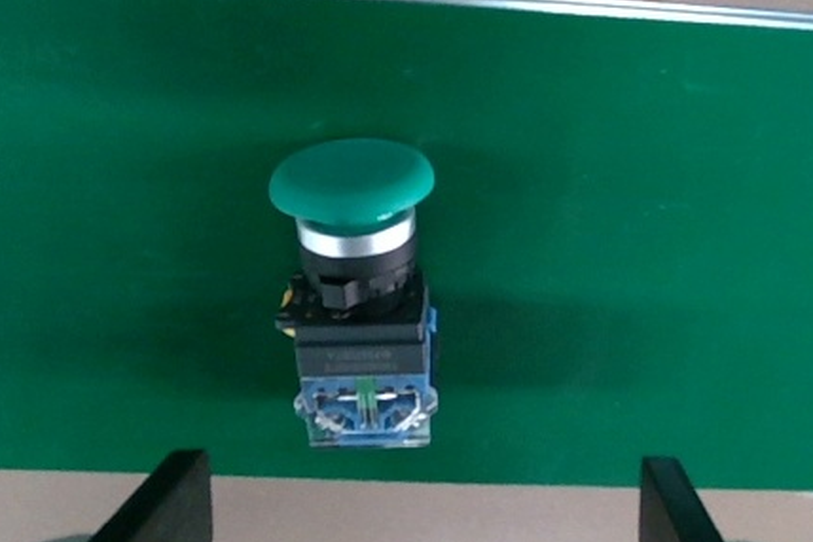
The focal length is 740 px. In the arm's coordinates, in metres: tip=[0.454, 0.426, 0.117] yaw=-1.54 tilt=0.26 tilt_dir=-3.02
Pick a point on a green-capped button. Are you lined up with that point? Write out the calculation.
Green-capped button: at (355, 300)
Spot straight below the gripper: (434, 397)
Gap right in the image ~ -0.019 m
Gap up in the image ~ 0.030 m
Image right, in the arm's axes = (cos(yaw), sin(yaw)) = (cos(-1.54), sin(-1.54)) = (0.031, -1.000)
Image up, in the arm's axes = (-sin(yaw), cos(yaw)) = (1.000, 0.031)
Move = gap right * image right + gap up * image up = -0.019 * (0.031, -1.000) + 0.030 * (1.000, 0.031) = (0.029, 0.020) m
Goal = tip + move = (0.454, 0.426) + (0.029, 0.020) = (0.483, 0.446) m
Length of the move = sqrt(0.029**2 + 0.020**2) = 0.035 m
Lined up (within 0.02 m)? 0.035 >= 0.02, so no
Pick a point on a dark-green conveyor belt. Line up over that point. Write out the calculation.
Dark-green conveyor belt: at (779, 281)
Spot straight below the gripper: (434, 397)
Gap right in the image ~ 0.098 m
Gap up in the image ~ 0.019 m
Image right, in the arm's axes = (cos(yaw), sin(yaw)) = (cos(-1.54), sin(-1.54)) = (0.031, -1.000)
Image up, in the arm's axes = (-sin(yaw), cos(yaw)) = (1.000, 0.031)
Move = gap right * image right + gap up * image up = 0.098 * (0.031, -1.000) + 0.019 * (1.000, 0.031) = (0.022, -0.097) m
Goal = tip + move = (0.454, 0.426) + (0.022, -0.097) = (0.476, 0.329) m
Length of the move = sqrt(0.022**2 + (-0.097)**2) = 0.099 m
Lined up before the move (within 0.02 m)? 0.099 >= 0.02, so no
